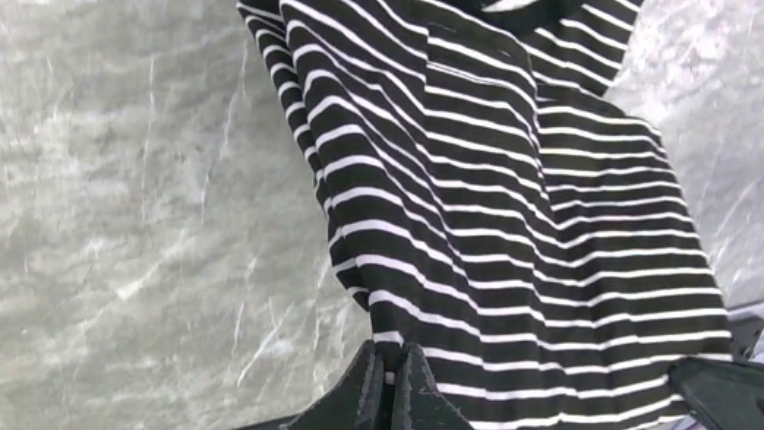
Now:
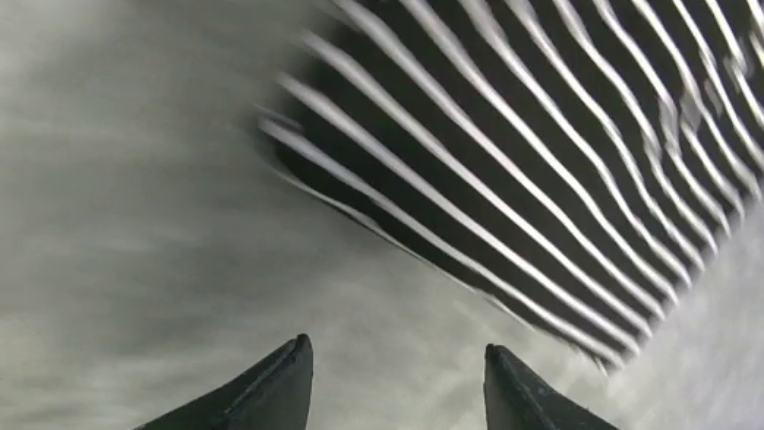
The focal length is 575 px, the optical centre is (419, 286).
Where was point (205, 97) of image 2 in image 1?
out of view
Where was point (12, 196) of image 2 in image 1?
out of view
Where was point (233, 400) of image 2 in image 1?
on the gripper
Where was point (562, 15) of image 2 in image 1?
out of view
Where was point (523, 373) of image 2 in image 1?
on the gripper
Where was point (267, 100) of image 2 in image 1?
out of view
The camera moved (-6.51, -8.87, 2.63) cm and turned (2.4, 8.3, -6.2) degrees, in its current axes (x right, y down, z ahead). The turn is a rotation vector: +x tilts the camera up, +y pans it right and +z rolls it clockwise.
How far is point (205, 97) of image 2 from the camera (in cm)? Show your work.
In image 1: out of view, so can't triangulate
Estimated depth ≈ 13.2 cm
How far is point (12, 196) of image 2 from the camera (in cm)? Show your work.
In image 1: out of view, so can't triangulate
Estimated depth ≈ 12.1 cm
